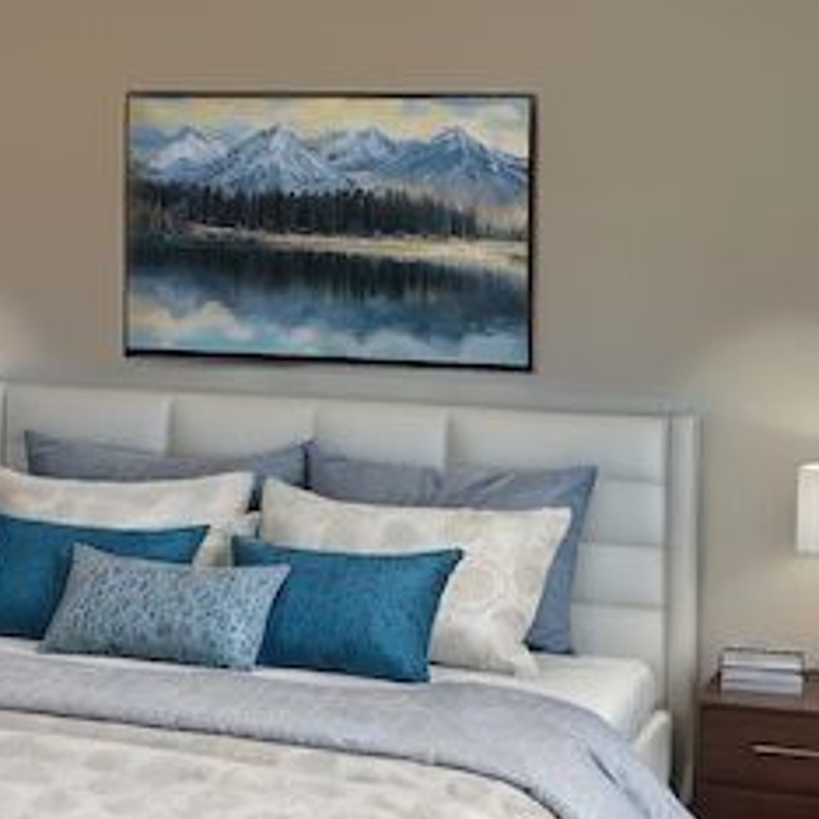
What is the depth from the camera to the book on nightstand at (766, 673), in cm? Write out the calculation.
Edges: (717, 668), (806, 673)
Real size across the line of sight ≈ 22.2 cm
Apparent size = √((806 - 717)² + (673 - 668)²) = 89 px
Focal length ≈ 1470 px
Depth = focal length · real size / apparent size = 1470 · 22.2 / 89 = 366.7 cm
